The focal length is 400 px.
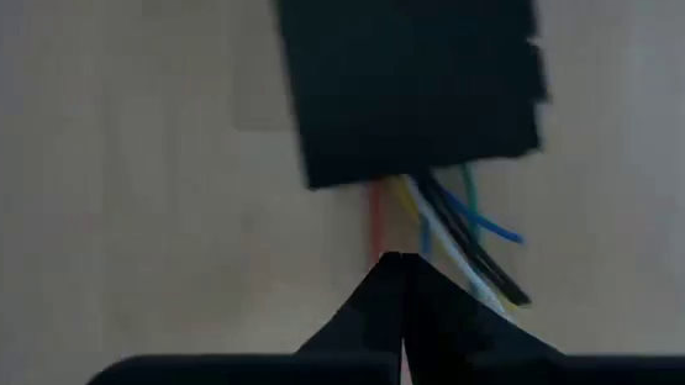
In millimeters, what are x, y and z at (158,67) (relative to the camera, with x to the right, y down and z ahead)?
(-58, -39, 128)

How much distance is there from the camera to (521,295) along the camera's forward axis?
0.13 meters

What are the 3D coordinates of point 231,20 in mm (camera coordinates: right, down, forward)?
(-35, -54, 129)

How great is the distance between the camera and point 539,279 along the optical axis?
0.13 metres

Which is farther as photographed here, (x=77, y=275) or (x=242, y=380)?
(x=77, y=275)

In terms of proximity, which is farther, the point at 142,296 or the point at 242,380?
the point at 142,296

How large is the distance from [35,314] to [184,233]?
0.172 feet

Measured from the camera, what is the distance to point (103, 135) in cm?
12.8

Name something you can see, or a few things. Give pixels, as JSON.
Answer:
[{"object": "cables", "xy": [458, 228]}]

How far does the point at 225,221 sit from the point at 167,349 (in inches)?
1.76

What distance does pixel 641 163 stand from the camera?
0.13 metres

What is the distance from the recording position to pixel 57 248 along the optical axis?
0.13 m

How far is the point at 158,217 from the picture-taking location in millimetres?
128

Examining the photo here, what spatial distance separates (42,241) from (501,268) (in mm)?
146

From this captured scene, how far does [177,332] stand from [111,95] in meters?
0.08

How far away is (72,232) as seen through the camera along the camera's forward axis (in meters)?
0.13

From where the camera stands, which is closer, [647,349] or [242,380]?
[242,380]

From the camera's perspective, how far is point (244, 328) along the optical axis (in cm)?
12.8
